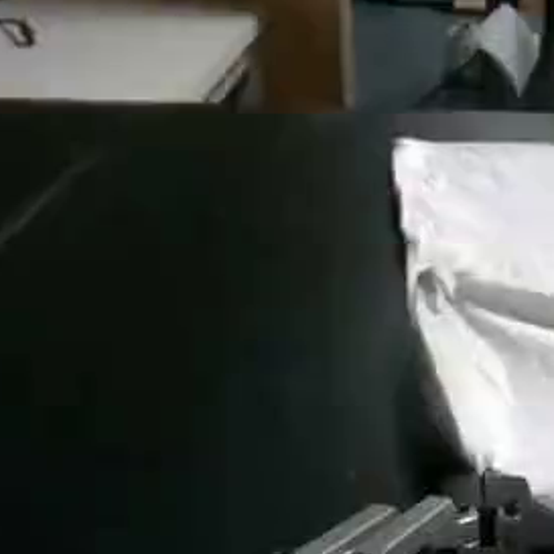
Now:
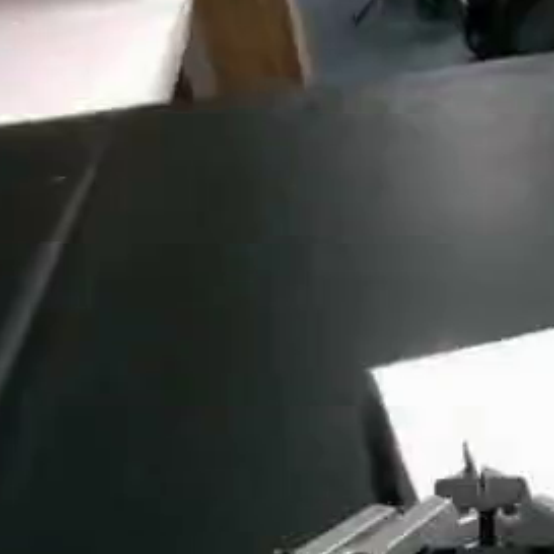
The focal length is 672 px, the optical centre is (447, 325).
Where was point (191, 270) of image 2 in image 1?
[178, 237]
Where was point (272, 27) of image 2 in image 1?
[328, 73]
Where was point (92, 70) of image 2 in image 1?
[143, 71]
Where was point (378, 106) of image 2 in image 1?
[404, 131]
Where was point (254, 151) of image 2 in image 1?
[274, 150]
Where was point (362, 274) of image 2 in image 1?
[348, 264]
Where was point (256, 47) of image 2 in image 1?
[310, 91]
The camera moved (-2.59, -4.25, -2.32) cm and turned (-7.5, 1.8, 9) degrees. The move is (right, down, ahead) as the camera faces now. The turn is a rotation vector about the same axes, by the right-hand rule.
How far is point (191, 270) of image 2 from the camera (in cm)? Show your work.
In image 1: (178, 237)
Lens distortion: small
Without the rotation = (178, 237) rotated by (7.5, -1.8, -9) degrees = (129, 191)
Parallax in y = 191 - 270 = -79 px
Pixels from centre = 191 - 325 = -134 px
Depth = (focal length · move down - pixels from centre · move ahead) / parallax = (672 · (-4.25) - (-134) · (-2.32)) / (-79) = (-2856 - 310.88) / (-79) = -3166.88 / (-79) = 40.1 cm
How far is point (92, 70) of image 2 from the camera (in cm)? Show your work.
In image 1: (143, 71)
Lens distortion: small
Without the rotation = (143, 71) rotated by (7.5, -1.8, -9) degrees = (53, 18)
Parallax in y = 18 - 70 = -52 px
Pixels from centre = 18 - 325 = -307 px
Depth = (focal length · move down - pixels from centre · move ahead) / parallax = (672 · (-4.25) - (-307) · (-2.32)) / (-52) = (-2856 - 712.24) / (-52) = -3568.24 / (-52) = 68.6 cm
